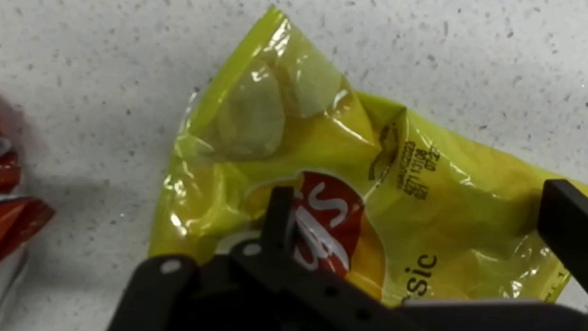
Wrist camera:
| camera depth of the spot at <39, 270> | 20.8 centimetres. |
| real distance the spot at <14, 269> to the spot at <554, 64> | 20.8 centimetres. |
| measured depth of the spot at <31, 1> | 16.6 centimetres. |
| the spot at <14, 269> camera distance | 17.3 centimetres. |
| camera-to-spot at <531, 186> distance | 14.9 centimetres. |
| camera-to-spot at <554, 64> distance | 16.0 centimetres. |
